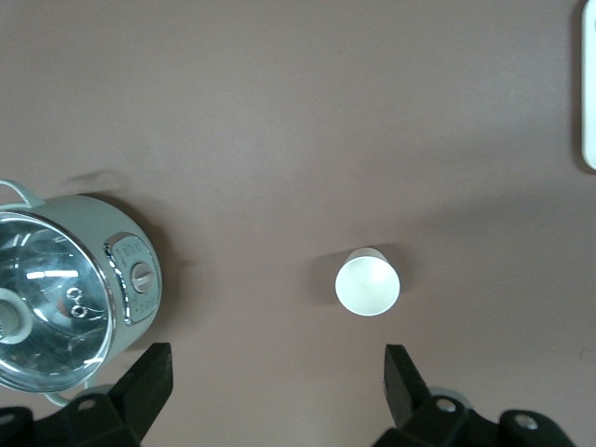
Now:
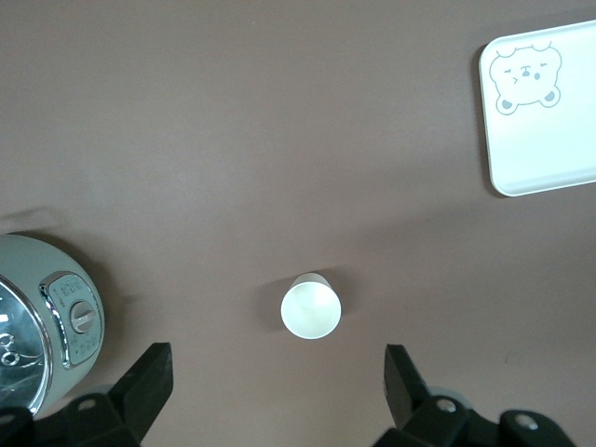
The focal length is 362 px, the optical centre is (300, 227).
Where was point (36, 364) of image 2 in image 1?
[101, 318]
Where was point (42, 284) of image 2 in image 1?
[106, 244]
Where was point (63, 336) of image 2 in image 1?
[125, 294]
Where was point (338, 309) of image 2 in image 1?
[396, 287]
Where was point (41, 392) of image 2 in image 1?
[106, 344]
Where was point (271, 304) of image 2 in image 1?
[325, 277]
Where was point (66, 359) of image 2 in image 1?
[127, 316]
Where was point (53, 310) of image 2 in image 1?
[116, 269]
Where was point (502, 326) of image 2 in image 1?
[580, 319]
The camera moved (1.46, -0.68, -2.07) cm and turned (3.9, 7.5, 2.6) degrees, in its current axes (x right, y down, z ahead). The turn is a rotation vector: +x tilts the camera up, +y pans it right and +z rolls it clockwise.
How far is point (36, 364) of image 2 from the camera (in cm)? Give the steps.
Match in image 1: (101, 318)
Lens distortion: small
Corrected for the turn = (101, 318) rotated by (-3.9, -7.5, -2.6) degrees = (34, 365)
Parallax in x = 34 - 36 = -2 px, too small to triangulate
Estimated depth ≈ 45.4 cm
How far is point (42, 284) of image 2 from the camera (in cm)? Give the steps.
Match in image 1: (106, 244)
Lens distortion: small
Corrected for the turn = (106, 244) rotated by (-3.9, -7.5, -2.6) degrees = (40, 282)
Parallax in x = 40 - 42 = -2 px, too small to triangulate
Estimated depth ≈ 42.7 cm
